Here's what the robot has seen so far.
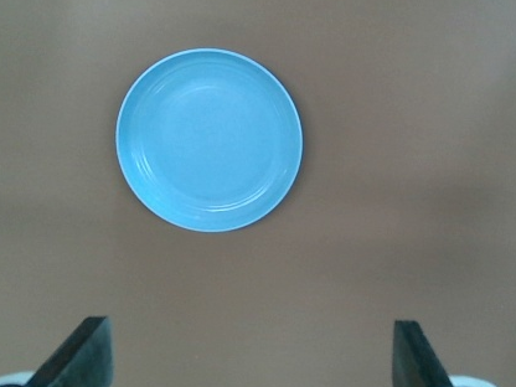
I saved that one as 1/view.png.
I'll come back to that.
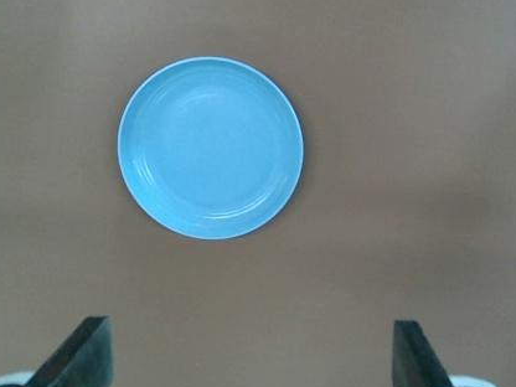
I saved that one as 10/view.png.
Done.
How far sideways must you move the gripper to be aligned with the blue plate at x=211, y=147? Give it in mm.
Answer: left: 72 mm
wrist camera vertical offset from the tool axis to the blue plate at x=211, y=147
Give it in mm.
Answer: up: 27 mm
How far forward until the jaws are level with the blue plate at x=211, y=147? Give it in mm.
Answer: 380 mm
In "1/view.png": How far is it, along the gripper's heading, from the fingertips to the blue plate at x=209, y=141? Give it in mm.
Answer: 378 mm
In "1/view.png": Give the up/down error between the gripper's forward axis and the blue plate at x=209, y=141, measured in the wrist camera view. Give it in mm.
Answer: up: 34 mm
